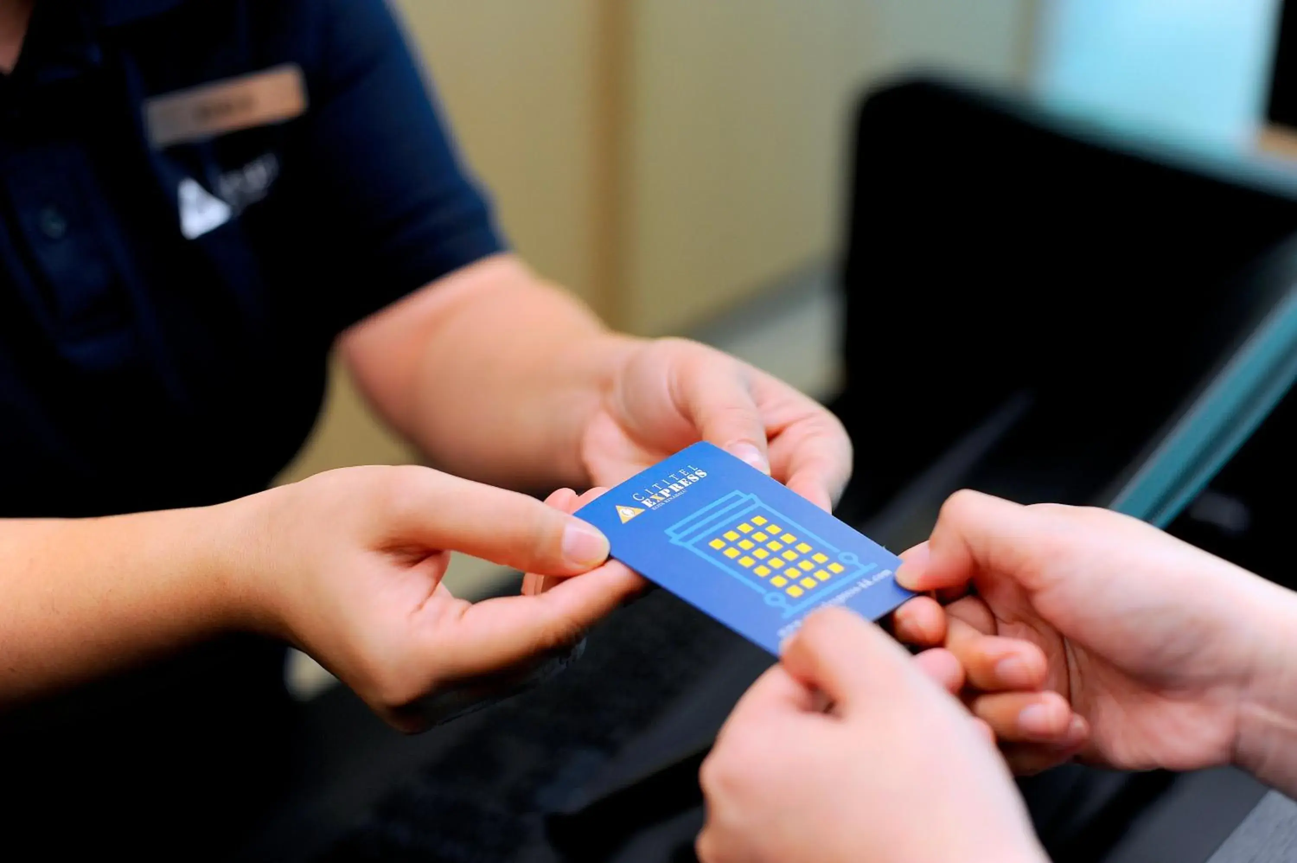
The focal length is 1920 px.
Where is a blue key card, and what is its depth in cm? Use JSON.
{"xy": [743, 545], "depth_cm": 59.9}
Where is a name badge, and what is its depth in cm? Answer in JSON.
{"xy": [227, 105], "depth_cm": 73.0}
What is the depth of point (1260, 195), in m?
0.921
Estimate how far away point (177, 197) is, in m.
0.714
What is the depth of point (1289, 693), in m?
0.578
